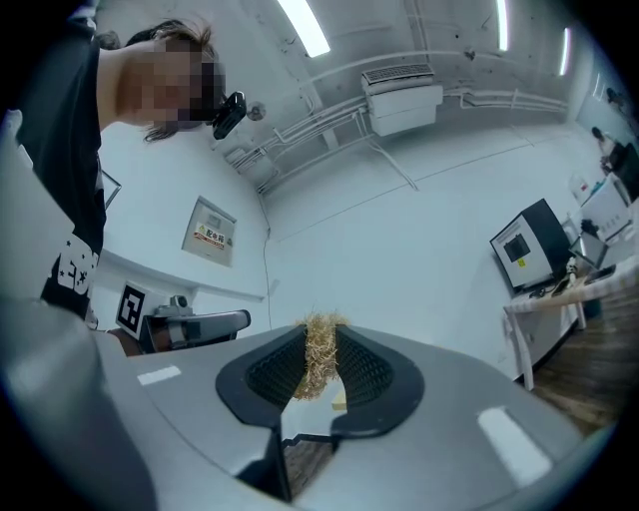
**How far away from the viewer does the scrubber sit? Use feet. Leave out the unit.**
0.3

**Tell me the distance from the viewpoint to the surface at x=368, y=208. Use feet. Leave out the unit.**
4.8

